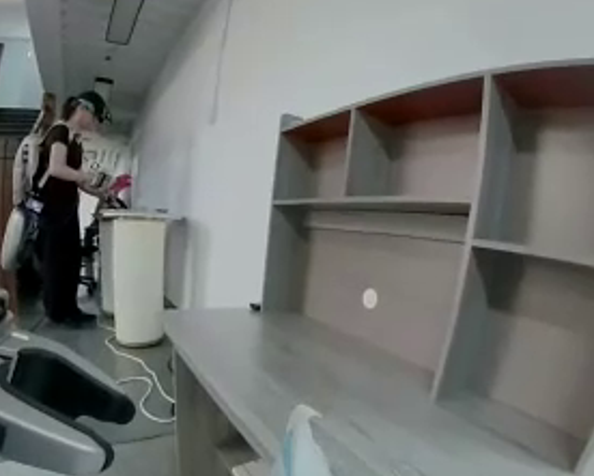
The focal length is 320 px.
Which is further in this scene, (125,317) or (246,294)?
(125,317)

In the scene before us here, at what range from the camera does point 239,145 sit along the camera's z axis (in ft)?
5.084

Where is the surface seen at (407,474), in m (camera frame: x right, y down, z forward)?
(0.122, 0.245, 0.272)

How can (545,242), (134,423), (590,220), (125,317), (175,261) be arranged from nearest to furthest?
1. (590,220)
2. (545,242)
3. (134,423)
4. (125,317)
5. (175,261)

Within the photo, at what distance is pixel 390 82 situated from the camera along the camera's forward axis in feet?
2.748

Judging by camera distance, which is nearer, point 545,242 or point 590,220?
point 590,220

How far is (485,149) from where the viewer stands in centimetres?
47.9

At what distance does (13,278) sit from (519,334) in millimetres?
2886

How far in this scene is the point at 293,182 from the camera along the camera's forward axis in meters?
1.005

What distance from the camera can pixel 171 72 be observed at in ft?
9.891

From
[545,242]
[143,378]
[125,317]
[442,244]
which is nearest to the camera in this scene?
[545,242]

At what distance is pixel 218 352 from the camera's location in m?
0.601

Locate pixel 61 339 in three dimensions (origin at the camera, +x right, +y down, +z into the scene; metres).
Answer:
(-1.381, 0.505, 1.584)

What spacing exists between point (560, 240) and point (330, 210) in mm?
572

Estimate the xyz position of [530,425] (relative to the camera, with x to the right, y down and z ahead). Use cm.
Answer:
(38.7, 27.8, 39.6)

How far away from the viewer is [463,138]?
645 millimetres

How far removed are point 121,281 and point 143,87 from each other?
11.072 feet

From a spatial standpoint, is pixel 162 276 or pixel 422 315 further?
pixel 162 276

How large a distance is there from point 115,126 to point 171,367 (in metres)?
4.709

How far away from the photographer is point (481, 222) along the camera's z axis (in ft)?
1.600

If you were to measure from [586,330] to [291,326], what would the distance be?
26.36 inches

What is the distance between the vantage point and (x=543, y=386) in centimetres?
43.0

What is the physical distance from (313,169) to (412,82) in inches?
14.88
